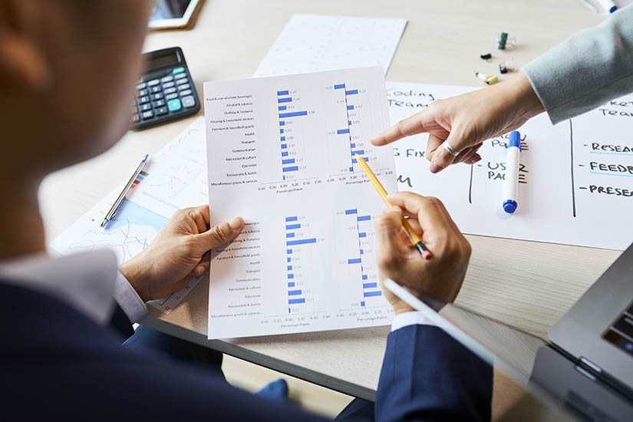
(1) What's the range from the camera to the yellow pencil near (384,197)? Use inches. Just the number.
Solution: 27.1
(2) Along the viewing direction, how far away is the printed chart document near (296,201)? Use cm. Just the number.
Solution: 71.6
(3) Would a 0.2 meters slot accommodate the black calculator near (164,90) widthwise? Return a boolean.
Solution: True
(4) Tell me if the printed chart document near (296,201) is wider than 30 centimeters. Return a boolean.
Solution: False
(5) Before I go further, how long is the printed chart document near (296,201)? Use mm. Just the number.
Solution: 300
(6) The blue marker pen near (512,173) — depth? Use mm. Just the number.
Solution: 740
